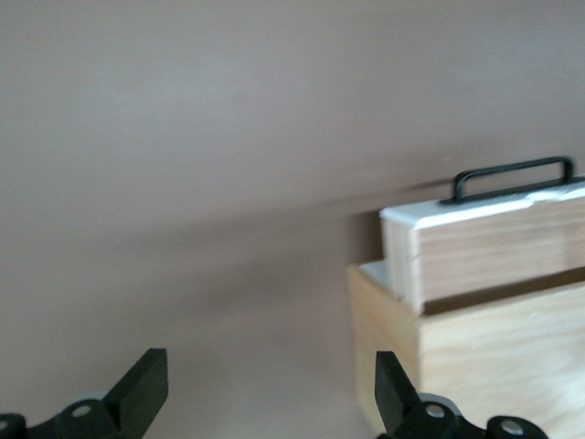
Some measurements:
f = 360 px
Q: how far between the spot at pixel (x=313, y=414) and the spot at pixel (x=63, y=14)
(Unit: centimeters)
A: ~64.9 centimeters
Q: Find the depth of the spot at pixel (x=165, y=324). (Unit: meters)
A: Around 0.495 meters.
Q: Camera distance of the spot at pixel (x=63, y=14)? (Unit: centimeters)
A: Its depth is about 38.8 centimeters.
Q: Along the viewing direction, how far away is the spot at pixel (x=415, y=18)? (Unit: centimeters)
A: About 47.6 centimeters from the camera.
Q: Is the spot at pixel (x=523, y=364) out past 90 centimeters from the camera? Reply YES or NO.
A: NO
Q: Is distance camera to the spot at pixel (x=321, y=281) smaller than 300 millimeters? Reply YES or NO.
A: NO
